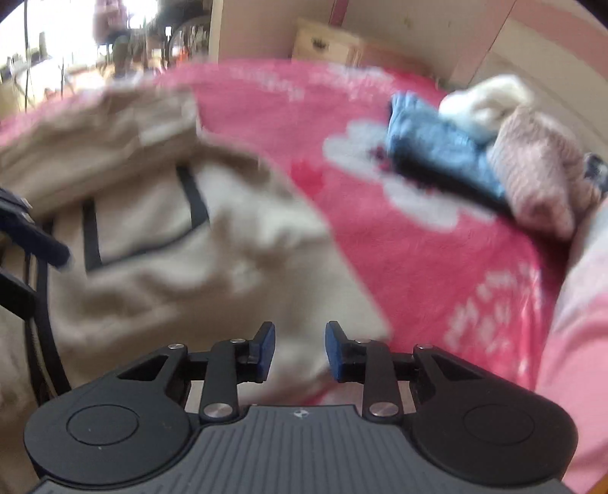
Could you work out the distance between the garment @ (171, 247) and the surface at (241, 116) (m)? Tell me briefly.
As the crow flies, the garment @ (171, 247) to the surface at (241, 116) is 0.26 m.
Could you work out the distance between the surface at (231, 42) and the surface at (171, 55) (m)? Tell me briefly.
As the crow flies, the surface at (231, 42) to the surface at (171, 55) is 0.69 m.
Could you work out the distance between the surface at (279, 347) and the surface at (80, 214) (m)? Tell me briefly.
As the crow flies, the surface at (279, 347) to the surface at (80, 214) is 0.23 m.
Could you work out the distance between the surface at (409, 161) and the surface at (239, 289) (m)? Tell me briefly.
As the crow flies, the surface at (409, 161) to the surface at (239, 289) is 0.29 m.
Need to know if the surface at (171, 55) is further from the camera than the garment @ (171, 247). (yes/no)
Yes.
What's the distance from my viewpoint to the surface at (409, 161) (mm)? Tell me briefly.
Relative to the camera, the surface at (409, 161) sits at a depth of 345 mm.
